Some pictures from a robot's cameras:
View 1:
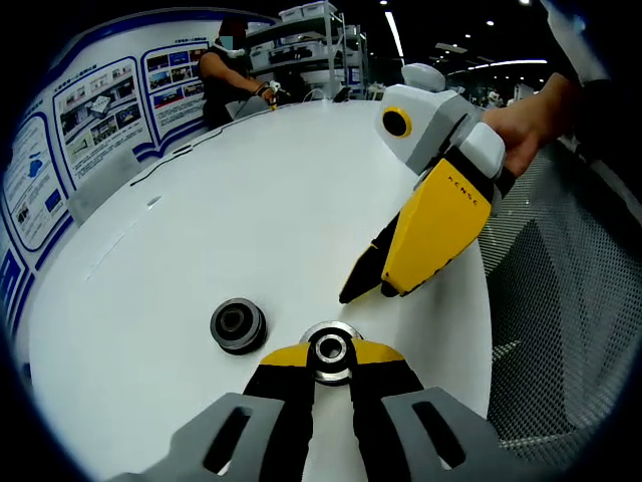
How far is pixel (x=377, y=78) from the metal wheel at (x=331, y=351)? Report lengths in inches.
The distance is about 233.1 inches.

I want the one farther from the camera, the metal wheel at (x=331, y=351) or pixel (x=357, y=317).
Pixel (x=357, y=317) is the farther one.

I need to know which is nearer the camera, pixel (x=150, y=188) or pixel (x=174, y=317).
Pretty sure it's pixel (x=174, y=317).

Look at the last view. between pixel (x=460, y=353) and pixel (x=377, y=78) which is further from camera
The more distant is pixel (x=377, y=78).

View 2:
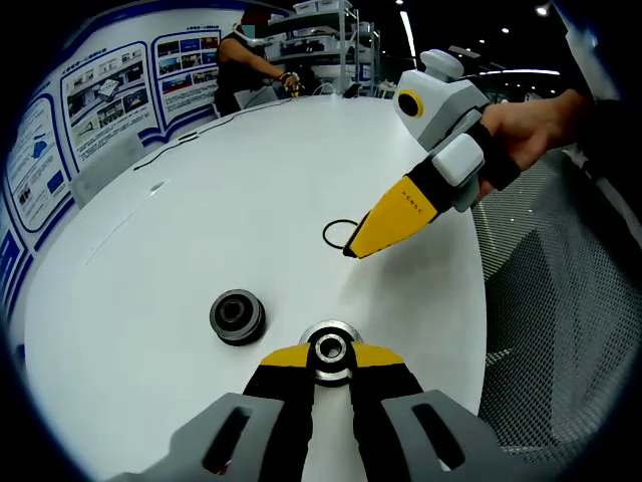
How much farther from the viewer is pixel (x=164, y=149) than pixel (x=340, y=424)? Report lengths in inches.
About 21.3 inches.

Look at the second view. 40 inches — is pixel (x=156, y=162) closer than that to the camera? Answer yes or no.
Yes

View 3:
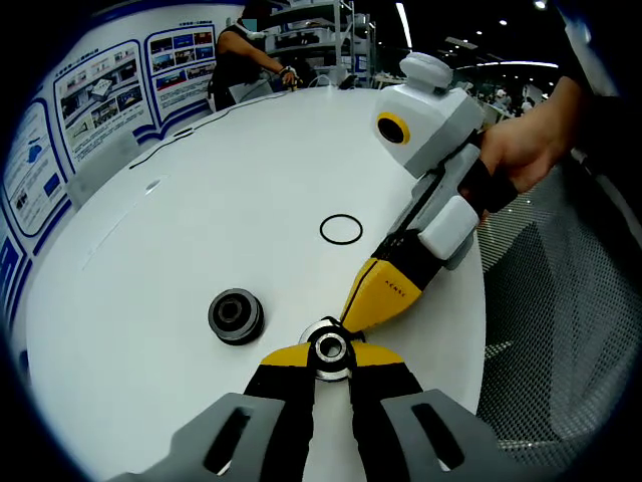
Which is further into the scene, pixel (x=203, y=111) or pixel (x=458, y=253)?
Pixel (x=203, y=111) is more distant.

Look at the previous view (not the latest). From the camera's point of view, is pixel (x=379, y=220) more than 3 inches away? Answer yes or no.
Yes

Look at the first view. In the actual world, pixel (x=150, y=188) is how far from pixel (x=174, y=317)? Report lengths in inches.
It comes to 20.2 inches.

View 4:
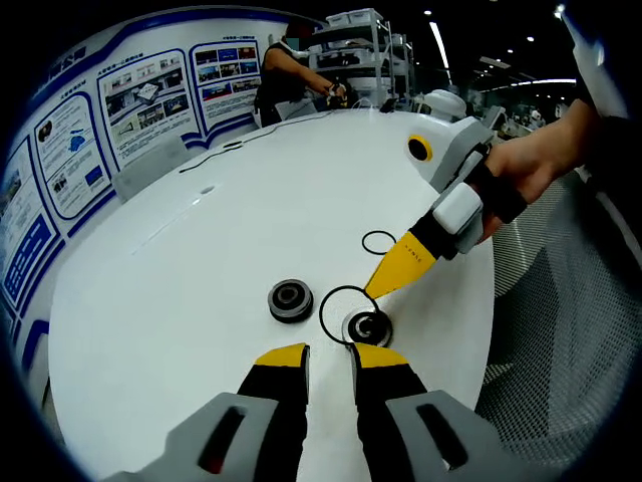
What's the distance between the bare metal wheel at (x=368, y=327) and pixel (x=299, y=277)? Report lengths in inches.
About 4.0 inches, straight-line.

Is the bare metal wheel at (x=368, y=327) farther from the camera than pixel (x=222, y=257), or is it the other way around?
Probably pixel (x=222, y=257).

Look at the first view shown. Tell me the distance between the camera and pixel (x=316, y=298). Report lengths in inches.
Estimated at 6.7 inches.

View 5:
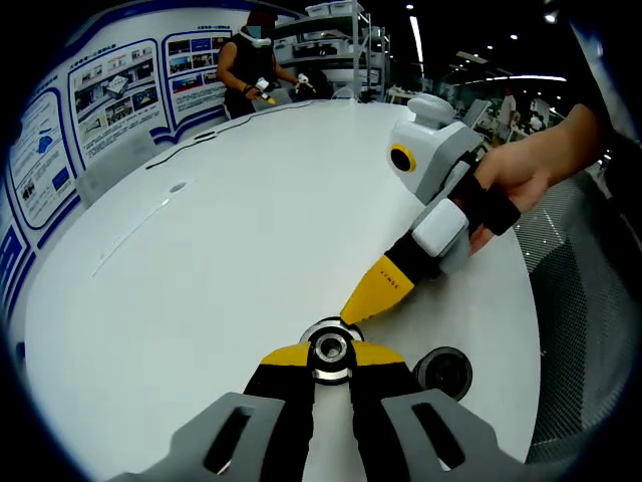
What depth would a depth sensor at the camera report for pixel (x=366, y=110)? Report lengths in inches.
Its depth is about 35.8 inches.

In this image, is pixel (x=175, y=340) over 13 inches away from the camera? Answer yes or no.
No

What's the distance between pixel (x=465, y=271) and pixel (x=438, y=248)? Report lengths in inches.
Approximately 4.3 inches.

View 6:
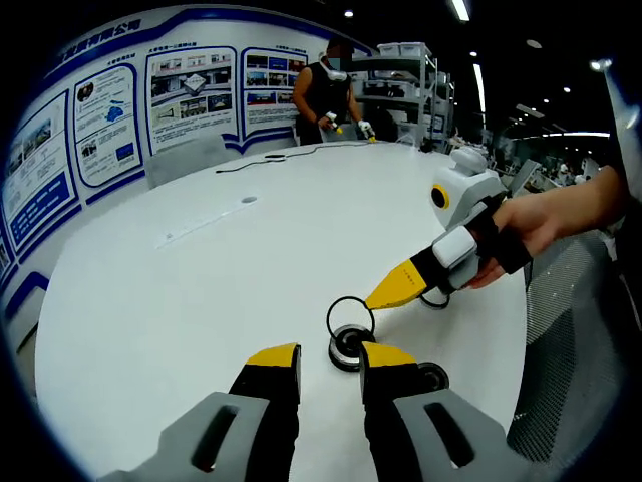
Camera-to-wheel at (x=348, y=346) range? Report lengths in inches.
About 6.7 inches from the camera.

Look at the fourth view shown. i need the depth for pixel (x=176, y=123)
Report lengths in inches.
Roughly 55.6 inches from the viewpoint.

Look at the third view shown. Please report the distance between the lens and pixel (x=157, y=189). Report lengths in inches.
13.0 inches or so.

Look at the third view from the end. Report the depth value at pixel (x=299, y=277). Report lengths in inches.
Somewhere near 9.2 inches.

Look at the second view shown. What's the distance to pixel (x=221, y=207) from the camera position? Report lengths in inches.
Roughly 10.6 inches.

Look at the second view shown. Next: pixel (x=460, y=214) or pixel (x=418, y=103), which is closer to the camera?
Looks like pixel (x=418, y=103).

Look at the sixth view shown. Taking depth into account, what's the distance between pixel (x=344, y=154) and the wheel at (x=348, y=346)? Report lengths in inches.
~38.8 inches

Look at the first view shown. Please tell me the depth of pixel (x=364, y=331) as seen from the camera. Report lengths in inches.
It's 5.7 inches away.

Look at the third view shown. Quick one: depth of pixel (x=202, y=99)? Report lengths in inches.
The depth is 65.6 inches.

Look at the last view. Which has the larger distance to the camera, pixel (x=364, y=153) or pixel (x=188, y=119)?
Pixel (x=188, y=119) is deeper.

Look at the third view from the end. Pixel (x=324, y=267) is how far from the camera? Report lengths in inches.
It's about 9.5 inches away.

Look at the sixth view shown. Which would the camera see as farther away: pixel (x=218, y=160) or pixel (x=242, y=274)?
That's pixel (x=218, y=160).

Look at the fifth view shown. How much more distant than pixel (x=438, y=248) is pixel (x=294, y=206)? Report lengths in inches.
Looks like 6.3 inches.

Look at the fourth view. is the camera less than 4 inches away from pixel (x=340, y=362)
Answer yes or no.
No

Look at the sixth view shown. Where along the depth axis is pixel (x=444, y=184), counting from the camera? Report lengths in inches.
7.2 inches or so.

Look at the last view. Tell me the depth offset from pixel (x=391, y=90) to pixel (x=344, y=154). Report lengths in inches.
About -34.3 inches.

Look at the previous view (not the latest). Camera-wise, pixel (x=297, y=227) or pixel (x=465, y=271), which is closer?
Should be pixel (x=465, y=271).

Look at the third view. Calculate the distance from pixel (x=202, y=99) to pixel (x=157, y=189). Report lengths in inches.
About 90.1 inches.

